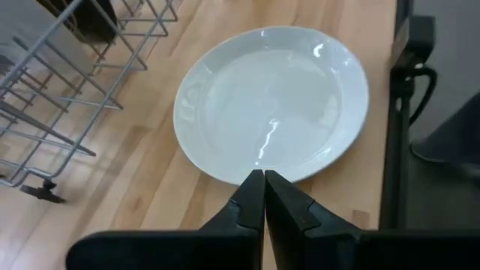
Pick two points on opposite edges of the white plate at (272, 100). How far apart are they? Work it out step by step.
True size ≈ 22.1 cm
Edges: (174, 109), (367, 99)
Size in pixels = √((367 - 174)² + (109 - 99)²) = 193 px
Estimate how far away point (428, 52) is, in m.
0.239
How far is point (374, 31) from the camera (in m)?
0.324
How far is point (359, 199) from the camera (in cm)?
23.2
